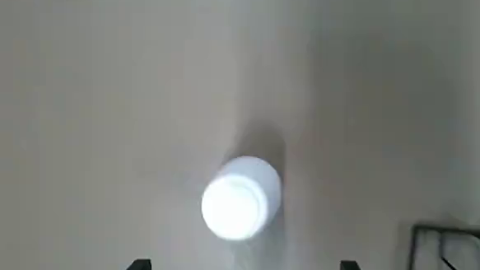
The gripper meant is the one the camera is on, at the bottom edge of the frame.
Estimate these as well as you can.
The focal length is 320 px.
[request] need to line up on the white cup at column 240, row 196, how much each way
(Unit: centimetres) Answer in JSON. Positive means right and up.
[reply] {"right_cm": -1.3, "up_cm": 1.0}
